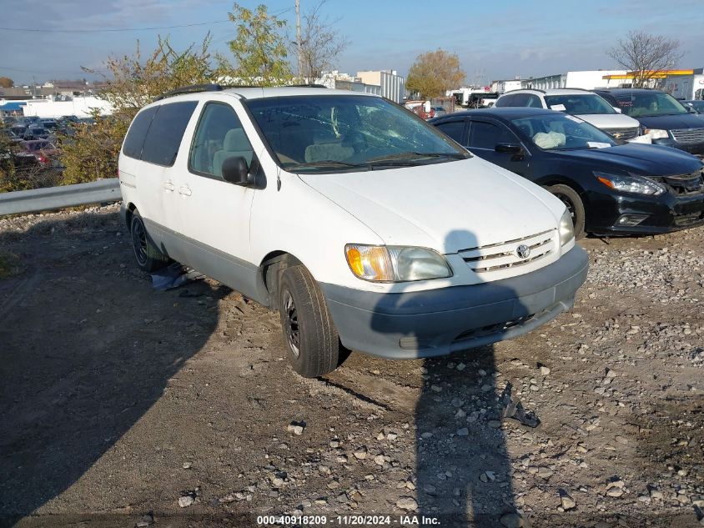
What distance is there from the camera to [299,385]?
384cm

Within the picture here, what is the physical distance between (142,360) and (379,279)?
2.10 m

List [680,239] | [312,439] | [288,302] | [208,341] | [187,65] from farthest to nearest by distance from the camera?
1. [187,65]
2. [680,239]
3. [208,341]
4. [288,302]
5. [312,439]

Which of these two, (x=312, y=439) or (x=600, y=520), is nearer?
(x=600, y=520)

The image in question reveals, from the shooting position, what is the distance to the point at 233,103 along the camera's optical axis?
4458mm

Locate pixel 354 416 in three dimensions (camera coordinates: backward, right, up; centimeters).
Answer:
(-345, 1, -90)

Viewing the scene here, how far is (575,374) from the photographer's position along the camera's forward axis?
150 inches

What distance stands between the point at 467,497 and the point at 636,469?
0.87 metres

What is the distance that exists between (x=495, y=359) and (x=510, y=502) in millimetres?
1456

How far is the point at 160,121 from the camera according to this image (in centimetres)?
561

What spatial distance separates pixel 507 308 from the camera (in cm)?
339

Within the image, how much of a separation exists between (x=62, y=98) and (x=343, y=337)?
8094 cm

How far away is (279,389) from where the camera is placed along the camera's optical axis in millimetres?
3809

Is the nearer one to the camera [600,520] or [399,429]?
[600,520]

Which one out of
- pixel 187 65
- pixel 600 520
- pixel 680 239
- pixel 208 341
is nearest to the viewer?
pixel 600 520

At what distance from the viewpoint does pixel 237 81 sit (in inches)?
523

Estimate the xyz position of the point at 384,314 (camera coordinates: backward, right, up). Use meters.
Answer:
(-3.22, 0.18, -0.28)

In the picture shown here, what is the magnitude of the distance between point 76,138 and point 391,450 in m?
10.6

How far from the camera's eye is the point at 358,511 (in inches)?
106

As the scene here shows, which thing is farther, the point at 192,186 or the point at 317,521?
the point at 192,186

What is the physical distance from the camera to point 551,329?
451cm

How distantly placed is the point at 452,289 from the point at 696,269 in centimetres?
375

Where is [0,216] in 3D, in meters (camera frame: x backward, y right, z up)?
(-8.31, -4.97, 0.67)
